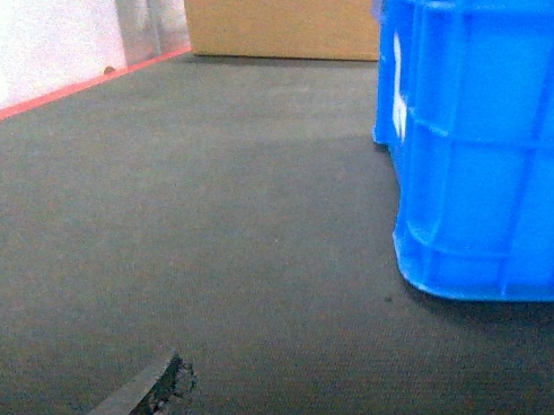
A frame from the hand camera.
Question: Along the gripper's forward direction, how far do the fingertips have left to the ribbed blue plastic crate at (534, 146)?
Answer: 11.6 cm in the pointing direction.

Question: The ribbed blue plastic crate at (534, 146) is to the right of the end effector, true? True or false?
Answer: true

